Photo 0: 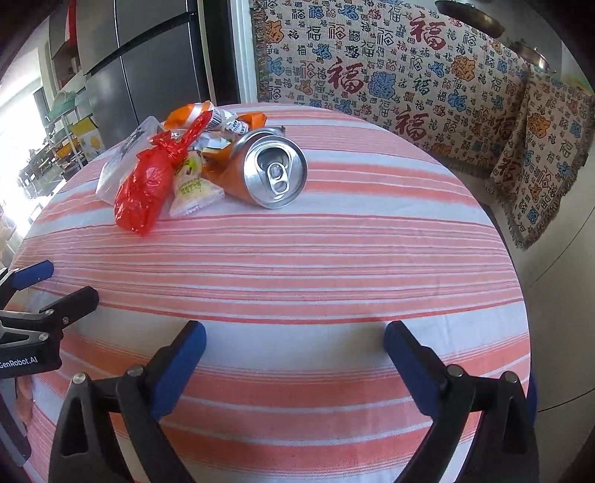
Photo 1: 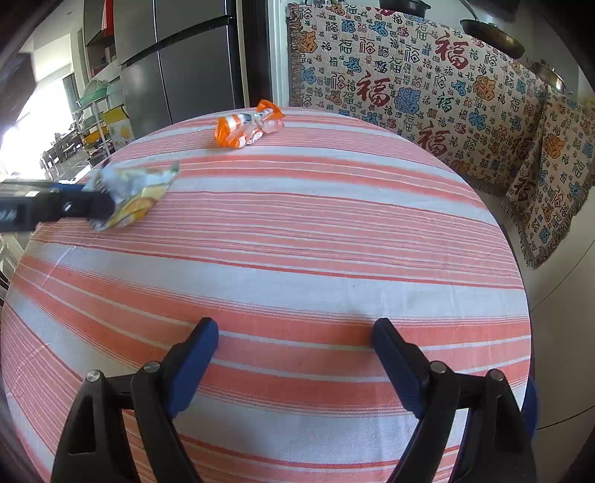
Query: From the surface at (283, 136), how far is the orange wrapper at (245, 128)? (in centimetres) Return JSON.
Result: {"estimate_cm": 6.4}
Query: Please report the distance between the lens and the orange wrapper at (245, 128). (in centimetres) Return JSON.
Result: {"estimate_cm": 23.2}
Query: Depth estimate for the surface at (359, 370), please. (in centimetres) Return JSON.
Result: {"estimate_cm": 10.0}
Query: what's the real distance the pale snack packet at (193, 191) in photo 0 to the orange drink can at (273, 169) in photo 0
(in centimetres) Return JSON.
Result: {"estimate_cm": 5.8}
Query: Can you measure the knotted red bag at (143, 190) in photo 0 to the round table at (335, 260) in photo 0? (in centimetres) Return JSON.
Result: {"estimate_cm": 14.0}
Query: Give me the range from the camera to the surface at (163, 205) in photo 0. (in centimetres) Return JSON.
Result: {"estimate_cm": 17.0}
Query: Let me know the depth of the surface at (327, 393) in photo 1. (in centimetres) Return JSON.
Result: {"estimate_cm": 9.3}
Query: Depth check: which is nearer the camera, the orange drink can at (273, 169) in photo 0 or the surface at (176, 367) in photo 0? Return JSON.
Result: {"estimate": "surface at (176, 367) in photo 0"}
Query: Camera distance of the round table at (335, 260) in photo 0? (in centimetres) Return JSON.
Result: {"estimate_cm": 13.6}
